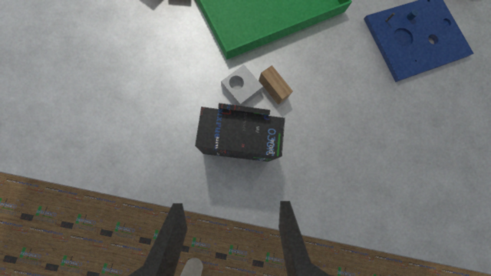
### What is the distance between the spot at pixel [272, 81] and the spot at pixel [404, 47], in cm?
34.1 cm

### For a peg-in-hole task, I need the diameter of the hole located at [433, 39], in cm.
2.7 cm

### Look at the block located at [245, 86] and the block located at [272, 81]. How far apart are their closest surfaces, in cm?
1.0 cm

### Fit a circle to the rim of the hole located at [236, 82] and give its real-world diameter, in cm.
3.1 cm

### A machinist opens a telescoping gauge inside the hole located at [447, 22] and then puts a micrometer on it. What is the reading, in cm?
2.2 cm

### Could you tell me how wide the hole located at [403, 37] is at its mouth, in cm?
4.9 cm

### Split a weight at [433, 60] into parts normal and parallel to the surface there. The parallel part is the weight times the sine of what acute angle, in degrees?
0°

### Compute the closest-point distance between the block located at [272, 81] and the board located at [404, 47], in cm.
25.6 cm

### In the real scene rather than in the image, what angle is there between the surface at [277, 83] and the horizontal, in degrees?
1°

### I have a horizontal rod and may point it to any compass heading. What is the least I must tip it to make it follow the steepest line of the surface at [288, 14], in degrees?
0°

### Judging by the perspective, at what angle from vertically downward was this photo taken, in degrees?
11°

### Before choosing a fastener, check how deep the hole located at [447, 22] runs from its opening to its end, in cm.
0.6 cm

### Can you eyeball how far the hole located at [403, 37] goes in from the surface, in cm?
0.6 cm

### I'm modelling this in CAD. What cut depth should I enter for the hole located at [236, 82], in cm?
1.9 cm

